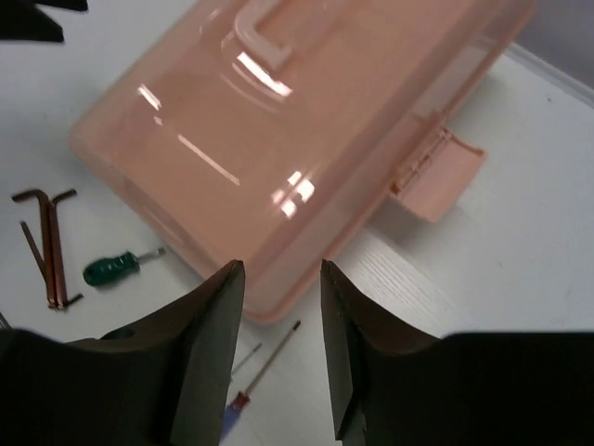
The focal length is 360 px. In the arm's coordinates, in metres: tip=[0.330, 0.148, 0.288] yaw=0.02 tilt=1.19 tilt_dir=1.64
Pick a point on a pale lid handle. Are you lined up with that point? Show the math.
Pale lid handle: pixel (263, 48)
Going straight down, the gripper lands at: (320, 315)
Offset right in the picture ≈ -0.027 m
Offset up in the picture ≈ 0.177 m
Picture right, in the arm's axes = (cos(yaw), sin(yaw)) = (cos(0.02), sin(0.02)) = (1.000, 0.020)
Picture up, in the arm's axes = (-sin(yaw), cos(yaw)) = (-0.020, 1.000)
Move = offset right × picture right + offset up × picture up = -0.027 × (1.000, 0.020) + 0.177 × (-0.020, 1.000) = (-0.031, 0.176) m
New position = tip + move = (0.330, 0.148) + (-0.031, 0.176) = (0.299, 0.324) m
Length of the move = √((-0.031)² + 0.176²) = 0.179 m
Lined up (within 0.02 m)? 0.179 ≥ 0.02, so no
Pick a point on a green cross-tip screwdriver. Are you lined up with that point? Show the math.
Green cross-tip screwdriver: pixel (108, 269)
Going straight down, the gripper lands at: (320, 315)
Offset right in the picture ≈ -0.253 m
Offset up in the picture ≈ 0.051 m
Picture right, in the arm's axes = (cos(yaw), sin(yaw)) = (cos(0.02), sin(0.02)) = (1.000, 0.020)
Picture up, in the arm's axes = (-sin(yaw), cos(yaw)) = (-0.020, 1.000)
Move = offset right × picture right + offset up × picture up = -0.253 × (1.000, 0.020) + 0.051 × (-0.020, 1.000) = (-0.254, 0.046) m
New position = tip + move = (0.330, 0.148) + (-0.254, 0.046) = (0.076, 0.194) m
Length of the move = √((-0.254)² + 0.046²) = 0.258 m
Lined up (within 0.02 m)? 0.258 ≥ 0.02, so no
